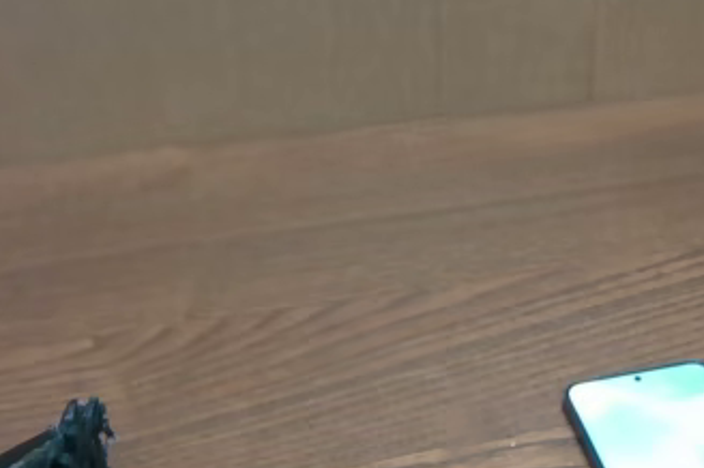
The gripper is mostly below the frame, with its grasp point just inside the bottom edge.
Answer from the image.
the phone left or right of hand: right
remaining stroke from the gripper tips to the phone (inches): 5.9
